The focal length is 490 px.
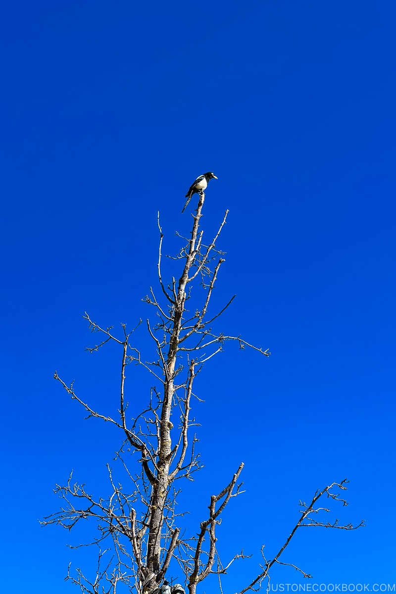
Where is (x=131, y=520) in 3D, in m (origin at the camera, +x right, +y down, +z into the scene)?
(-0.52, 1.75, 3.87)

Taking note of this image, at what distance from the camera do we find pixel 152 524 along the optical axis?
4.07 meters

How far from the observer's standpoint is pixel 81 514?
4.32 meters

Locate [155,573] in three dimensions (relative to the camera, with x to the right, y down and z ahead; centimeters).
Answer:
(-33, 213, 380)

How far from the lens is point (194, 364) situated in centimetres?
459

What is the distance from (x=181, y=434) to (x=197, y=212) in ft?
8.11

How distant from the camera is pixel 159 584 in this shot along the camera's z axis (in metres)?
3.66

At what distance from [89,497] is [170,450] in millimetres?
788

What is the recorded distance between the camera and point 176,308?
197 inches

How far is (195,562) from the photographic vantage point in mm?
3377

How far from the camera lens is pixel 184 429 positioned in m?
4.34

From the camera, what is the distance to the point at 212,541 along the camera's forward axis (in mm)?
3418

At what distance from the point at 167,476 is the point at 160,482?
0.09 meters

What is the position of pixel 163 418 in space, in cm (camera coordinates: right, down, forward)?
(-32, 112, 455)

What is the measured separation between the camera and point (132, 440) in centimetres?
440
